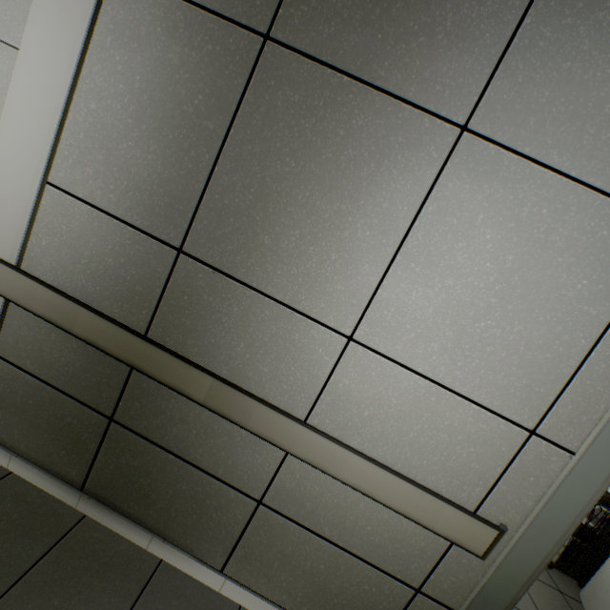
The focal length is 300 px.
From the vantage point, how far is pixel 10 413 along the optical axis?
5.69ft

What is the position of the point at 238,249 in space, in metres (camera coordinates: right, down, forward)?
(-0.31, -0.26, 1.44)

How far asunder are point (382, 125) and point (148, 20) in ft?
3.76

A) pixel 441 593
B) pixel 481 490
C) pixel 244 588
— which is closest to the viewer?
pixel 481 490

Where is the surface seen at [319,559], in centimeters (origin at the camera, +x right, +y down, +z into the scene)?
(8, 133, 160)

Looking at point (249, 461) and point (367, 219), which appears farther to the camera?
point (249, 461)

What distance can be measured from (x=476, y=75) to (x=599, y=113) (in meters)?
0.49

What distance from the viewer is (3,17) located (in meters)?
1.44

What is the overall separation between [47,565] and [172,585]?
0.60 m

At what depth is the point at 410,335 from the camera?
1390 mm

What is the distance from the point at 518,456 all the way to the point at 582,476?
0.83ft

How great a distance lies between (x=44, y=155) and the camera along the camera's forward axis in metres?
1.47

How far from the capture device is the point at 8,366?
5.56 ft

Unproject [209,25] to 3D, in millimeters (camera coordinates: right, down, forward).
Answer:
(-417, -1218, 1328)

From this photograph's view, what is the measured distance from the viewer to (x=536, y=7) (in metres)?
1.17

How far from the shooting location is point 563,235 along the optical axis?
126cm

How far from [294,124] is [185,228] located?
2.25 ft

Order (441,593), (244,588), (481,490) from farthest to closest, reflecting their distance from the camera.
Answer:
(244,588) > (441,593) > (481,490)

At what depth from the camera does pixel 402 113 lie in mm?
1275

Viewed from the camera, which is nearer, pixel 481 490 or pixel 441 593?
pixel 481 490

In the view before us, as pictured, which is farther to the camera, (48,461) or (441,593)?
(48,461)

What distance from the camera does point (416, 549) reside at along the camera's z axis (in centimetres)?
152

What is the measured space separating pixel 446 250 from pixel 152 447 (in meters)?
1.78
